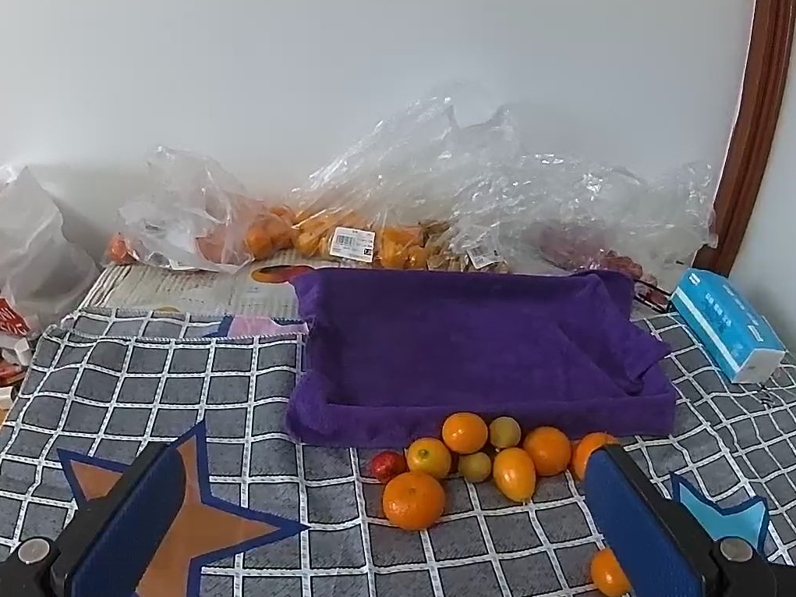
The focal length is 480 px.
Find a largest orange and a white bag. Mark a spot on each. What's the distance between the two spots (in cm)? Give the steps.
Largest orange: at (412, 500), depth ≈ 29.5 cm
White bag: at (21, 268), depth ≈ 48.5 cm
Difference in the image plane ≈ 51.7 cm
Depth difference = 48.5 − 29.5 = 19.0 cm
Straight-line distance = √(difference in the image plane² + depth difference²) = √(51.7² + 19.0²) = 55.1 cm
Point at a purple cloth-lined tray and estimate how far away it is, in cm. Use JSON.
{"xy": [479, 357], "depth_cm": 45.9}
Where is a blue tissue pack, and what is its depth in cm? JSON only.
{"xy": [730, 331], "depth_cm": 44.7}
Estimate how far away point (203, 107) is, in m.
0.562
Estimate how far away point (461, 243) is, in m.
0.564
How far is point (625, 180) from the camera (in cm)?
46.9
